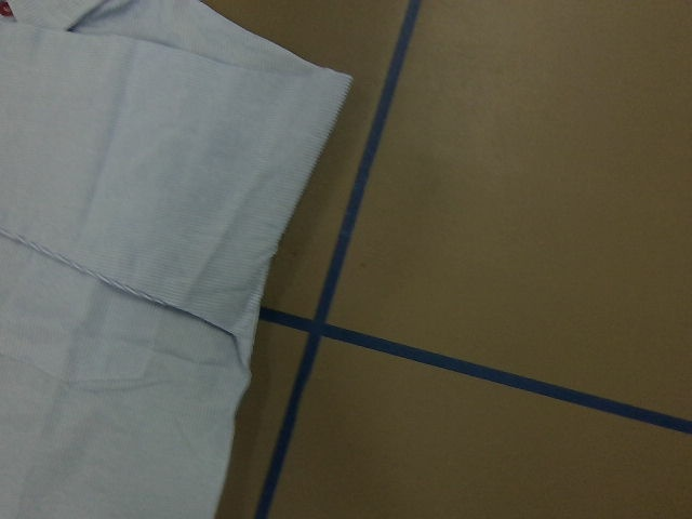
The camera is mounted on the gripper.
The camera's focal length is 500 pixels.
What's the camera's distance to the surface at <112, 370>? Give it in inches. -> 15.0 inches.
Please tell me the depth of the surface at <43, 491> as seen from the camera. Give it in inches. -> 14.9 inches.
In this picture, how far from the camera is the surface at <507, 247>? Give it in inches. -> 15.6 inches.
